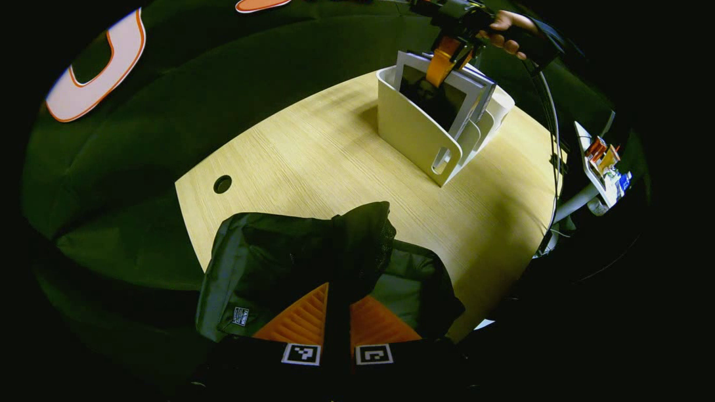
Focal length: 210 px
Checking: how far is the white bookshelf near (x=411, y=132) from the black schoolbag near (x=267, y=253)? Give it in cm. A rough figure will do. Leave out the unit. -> 38
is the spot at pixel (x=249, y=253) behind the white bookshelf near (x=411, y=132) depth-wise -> No.
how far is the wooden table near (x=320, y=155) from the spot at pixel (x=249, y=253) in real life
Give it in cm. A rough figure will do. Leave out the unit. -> 30
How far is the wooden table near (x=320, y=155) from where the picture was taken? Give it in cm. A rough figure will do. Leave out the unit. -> 48
